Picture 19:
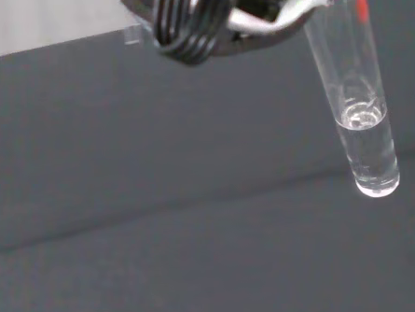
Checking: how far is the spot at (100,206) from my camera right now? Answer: 53.9 cm
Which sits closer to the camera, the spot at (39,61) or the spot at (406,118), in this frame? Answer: the spot at (406,118)
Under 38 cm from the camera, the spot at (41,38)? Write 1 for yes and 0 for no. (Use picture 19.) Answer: 0
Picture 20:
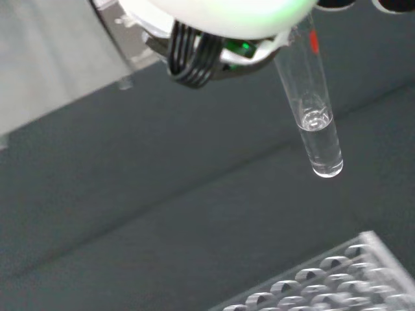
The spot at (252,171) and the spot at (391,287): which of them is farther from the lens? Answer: the spot at (252,171)
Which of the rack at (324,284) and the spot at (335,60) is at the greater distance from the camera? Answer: the spot at (335,60)
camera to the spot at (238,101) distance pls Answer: 62.7 cm
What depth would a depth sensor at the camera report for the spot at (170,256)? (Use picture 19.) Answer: 48.4 cm
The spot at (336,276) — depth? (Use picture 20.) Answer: 35.9 cm
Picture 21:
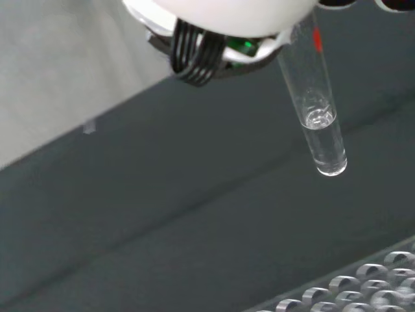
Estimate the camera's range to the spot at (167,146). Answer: 64.4 cm
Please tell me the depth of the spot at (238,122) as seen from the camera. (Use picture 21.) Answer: 61.2 cm
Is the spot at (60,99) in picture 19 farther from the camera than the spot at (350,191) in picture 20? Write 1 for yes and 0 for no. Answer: 1
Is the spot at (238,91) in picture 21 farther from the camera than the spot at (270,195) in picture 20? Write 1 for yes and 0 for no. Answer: 1
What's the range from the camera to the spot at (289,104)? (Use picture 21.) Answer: 59.1 cm
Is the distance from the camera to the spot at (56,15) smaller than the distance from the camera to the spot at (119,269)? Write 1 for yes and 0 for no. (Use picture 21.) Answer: 0
